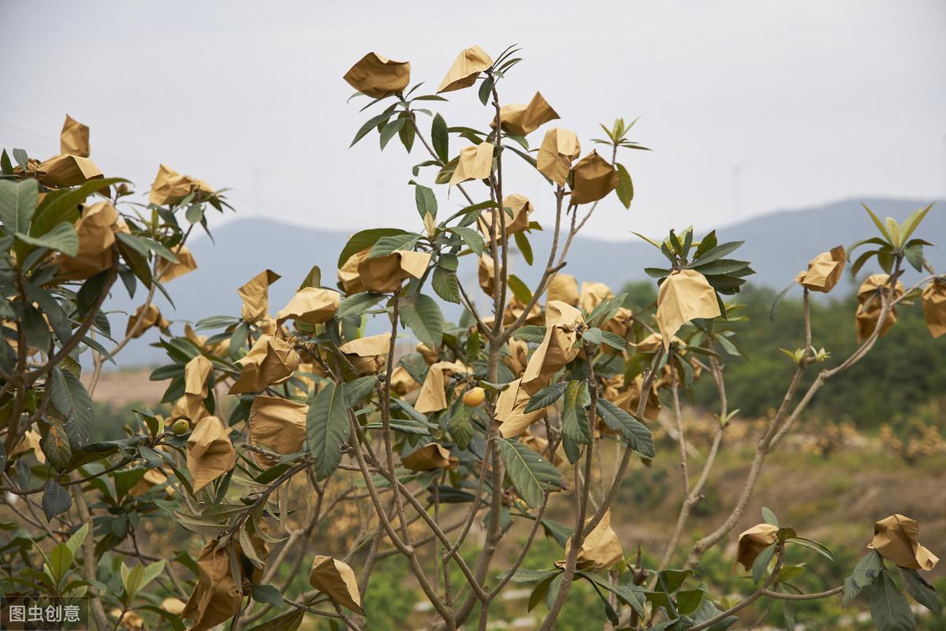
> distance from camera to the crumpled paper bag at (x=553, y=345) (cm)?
202 centimetres
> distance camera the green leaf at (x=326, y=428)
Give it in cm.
209 centimetres
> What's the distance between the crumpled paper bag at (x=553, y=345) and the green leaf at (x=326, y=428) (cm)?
48 centimetres
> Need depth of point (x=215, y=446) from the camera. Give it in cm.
216 centimetres
